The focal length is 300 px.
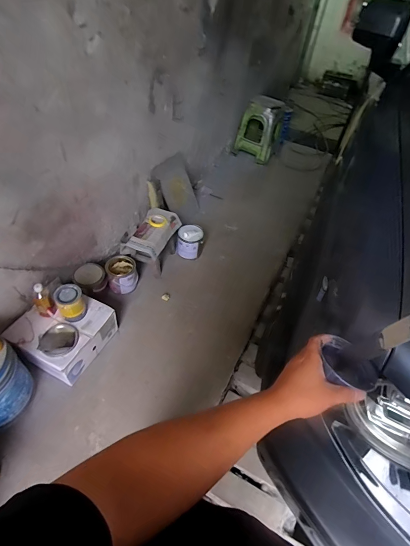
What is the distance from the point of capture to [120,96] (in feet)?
4.602

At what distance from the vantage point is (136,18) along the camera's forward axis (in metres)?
1.344

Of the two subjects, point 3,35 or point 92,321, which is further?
point 92,321

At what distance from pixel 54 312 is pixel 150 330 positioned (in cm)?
48.3

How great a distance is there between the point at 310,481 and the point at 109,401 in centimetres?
87.4

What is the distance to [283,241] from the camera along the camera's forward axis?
1.830 m

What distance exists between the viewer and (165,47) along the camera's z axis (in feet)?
5.201

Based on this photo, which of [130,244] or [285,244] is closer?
[130,244]

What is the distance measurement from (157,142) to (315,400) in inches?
68.20

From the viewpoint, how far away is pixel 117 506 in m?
0.245

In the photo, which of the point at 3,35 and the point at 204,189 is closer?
the point at 3,35

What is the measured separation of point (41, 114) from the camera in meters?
1.072

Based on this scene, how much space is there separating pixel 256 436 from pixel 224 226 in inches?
70.81

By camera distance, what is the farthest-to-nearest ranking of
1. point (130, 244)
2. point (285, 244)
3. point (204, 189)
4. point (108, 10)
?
point (204, 189) > point (285, 244) > point (130, 244) > point (108, 10)

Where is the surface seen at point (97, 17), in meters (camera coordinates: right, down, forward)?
(-0.412, -0.976, 1.136)

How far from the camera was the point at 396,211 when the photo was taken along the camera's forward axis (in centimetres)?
58.6

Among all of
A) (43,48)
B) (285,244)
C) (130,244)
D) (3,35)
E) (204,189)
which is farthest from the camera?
(204,189)

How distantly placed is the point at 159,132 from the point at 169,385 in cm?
141.3

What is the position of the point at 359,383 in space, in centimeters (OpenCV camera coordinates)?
(22.5, 16.1, 43.3)

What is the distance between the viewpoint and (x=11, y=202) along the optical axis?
104.4 centimetres

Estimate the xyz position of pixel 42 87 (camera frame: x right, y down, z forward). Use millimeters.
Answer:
(-562, -644, 1030)

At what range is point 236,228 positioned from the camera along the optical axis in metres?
2.090

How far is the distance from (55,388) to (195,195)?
5.479 feet
